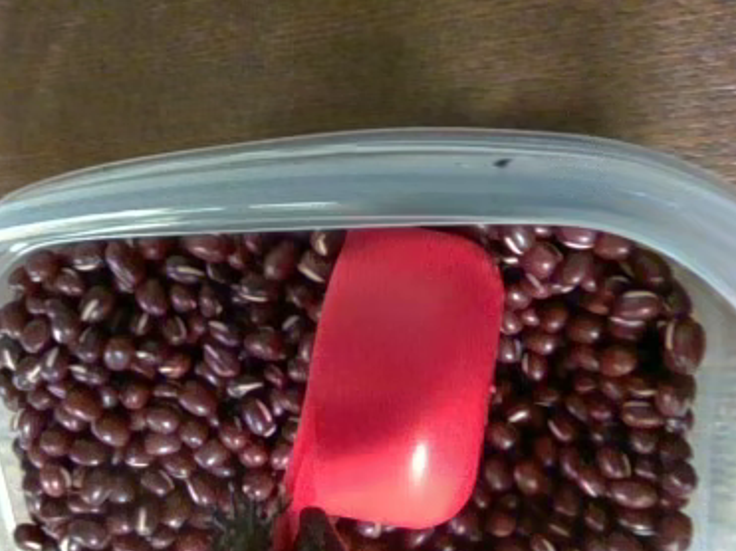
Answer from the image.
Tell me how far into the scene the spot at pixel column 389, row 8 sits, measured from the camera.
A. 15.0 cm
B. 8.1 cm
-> A. 15.0 cm
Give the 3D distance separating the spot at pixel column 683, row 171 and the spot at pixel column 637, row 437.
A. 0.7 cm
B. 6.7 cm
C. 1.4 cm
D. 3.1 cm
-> B. 6.7 cm
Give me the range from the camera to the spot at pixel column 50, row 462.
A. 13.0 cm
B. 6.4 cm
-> A. 13.0 cm
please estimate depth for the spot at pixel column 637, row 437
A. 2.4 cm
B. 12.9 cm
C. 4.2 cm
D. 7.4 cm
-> B. 12.9 cm
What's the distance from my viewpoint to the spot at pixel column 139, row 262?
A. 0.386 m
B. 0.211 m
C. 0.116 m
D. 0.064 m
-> C. 0.116 m
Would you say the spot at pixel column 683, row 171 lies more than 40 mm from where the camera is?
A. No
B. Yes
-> B. Yes
